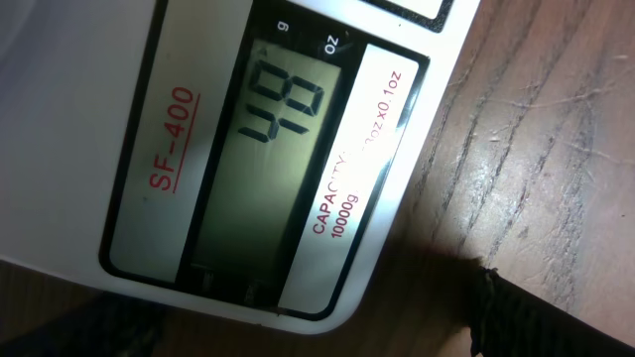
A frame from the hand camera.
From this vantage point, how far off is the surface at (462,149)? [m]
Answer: roughly 0.088 m
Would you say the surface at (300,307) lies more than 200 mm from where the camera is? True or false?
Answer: false
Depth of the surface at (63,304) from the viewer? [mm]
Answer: roughly 92 mm
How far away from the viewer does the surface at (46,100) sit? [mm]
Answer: roughly 66 mm
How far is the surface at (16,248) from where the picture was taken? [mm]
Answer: roughly 73 mm
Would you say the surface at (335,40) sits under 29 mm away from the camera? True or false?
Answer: false
